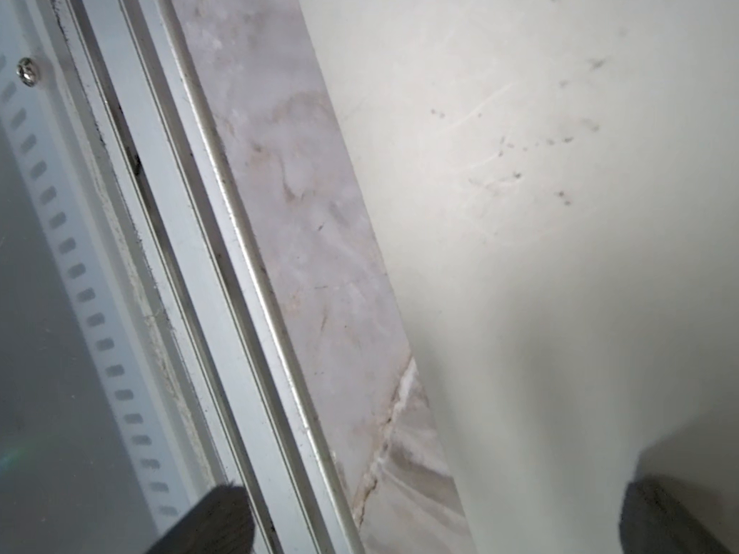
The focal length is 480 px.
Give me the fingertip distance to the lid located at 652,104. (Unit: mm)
83
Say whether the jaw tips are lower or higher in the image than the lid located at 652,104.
lower
